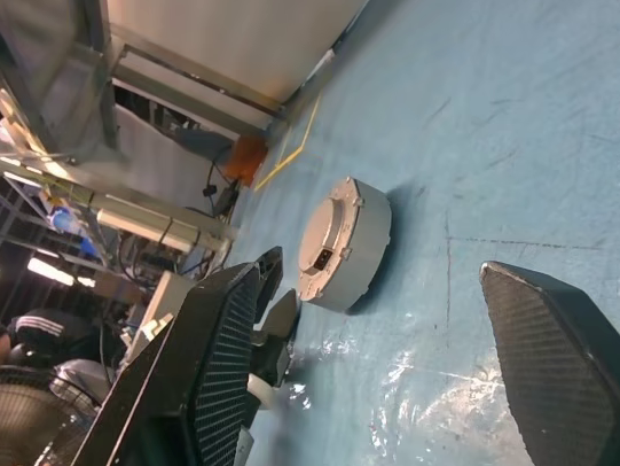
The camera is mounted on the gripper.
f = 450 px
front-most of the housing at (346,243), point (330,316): the housing at (346,243)
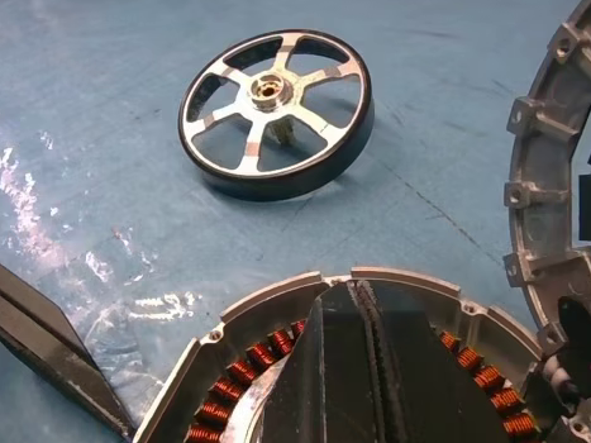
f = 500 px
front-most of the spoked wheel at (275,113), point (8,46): the spoked wheel at (275,113)
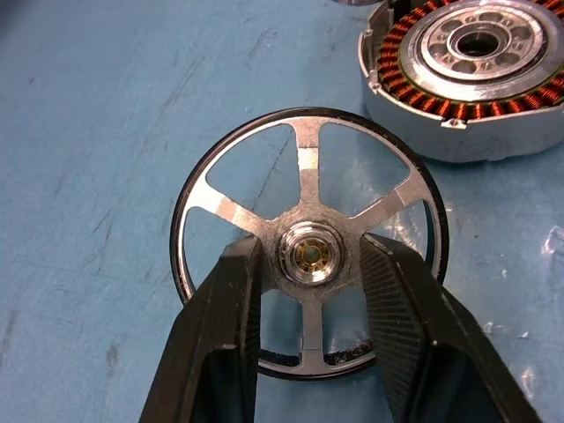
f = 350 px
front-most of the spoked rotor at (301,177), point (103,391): the spoked rotor at (301,177)
